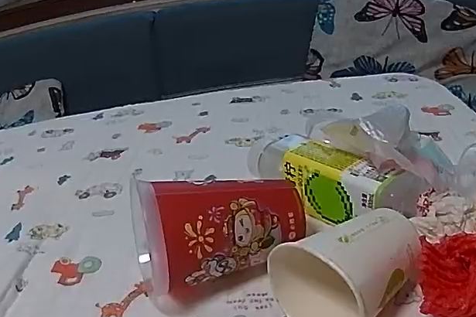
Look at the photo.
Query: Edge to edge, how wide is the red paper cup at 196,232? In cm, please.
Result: 6.3 cm
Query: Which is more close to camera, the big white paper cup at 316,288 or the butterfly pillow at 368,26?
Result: the big white paper cup
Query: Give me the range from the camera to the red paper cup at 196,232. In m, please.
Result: 0.298 m
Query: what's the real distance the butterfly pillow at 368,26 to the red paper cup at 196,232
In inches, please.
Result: 44.0 in
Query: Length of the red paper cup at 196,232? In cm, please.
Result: 11.7 cm
